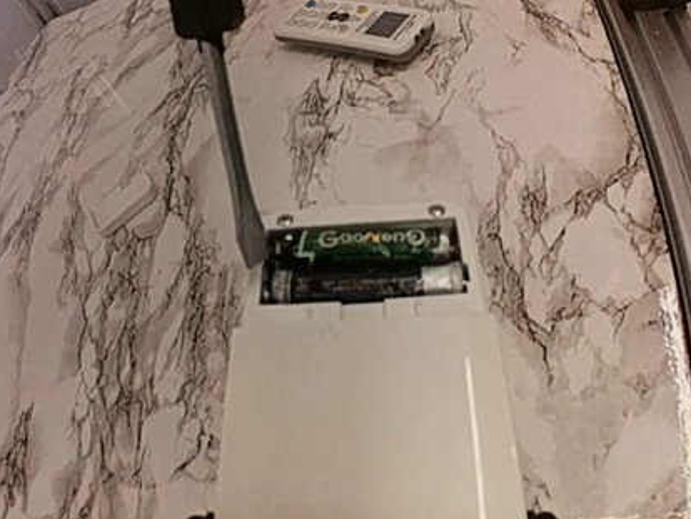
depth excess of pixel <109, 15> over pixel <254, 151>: 24.3 centimeters
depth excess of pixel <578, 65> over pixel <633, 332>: 9.7 centimeters
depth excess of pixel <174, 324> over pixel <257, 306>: 20.5 centimeters
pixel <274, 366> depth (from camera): 10.7 centimeters
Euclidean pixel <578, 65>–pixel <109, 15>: 56.8 centimeters
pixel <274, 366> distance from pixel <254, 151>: 29.7 centimeters
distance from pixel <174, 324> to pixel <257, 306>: 22.3 centimeters
